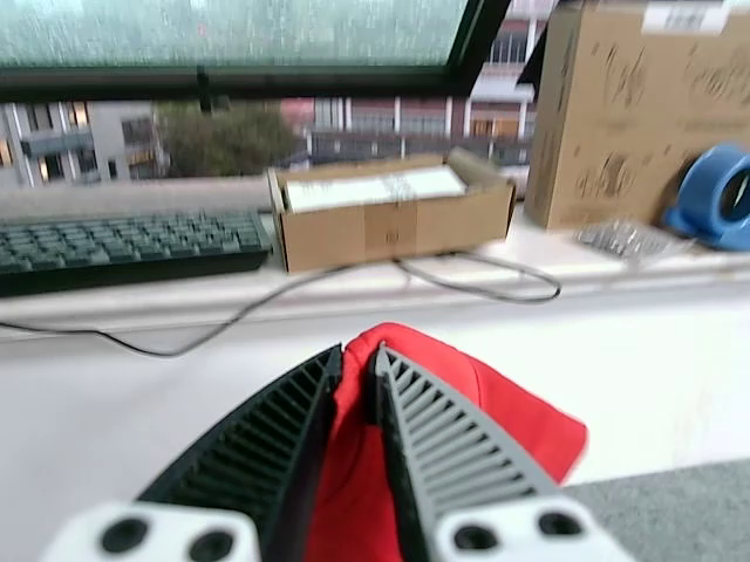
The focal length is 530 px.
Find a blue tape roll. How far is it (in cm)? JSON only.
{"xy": [717, 194], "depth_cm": 45.5}
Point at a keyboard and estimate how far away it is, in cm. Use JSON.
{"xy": [130, 241], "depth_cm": 40.1}
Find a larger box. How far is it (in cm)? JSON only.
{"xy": [639, 105], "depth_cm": 46.5}
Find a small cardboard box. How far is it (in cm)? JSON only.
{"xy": [394, 217], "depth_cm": 40.7}
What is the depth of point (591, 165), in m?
0.487
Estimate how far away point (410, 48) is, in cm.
83.3
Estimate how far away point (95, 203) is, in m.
0.627
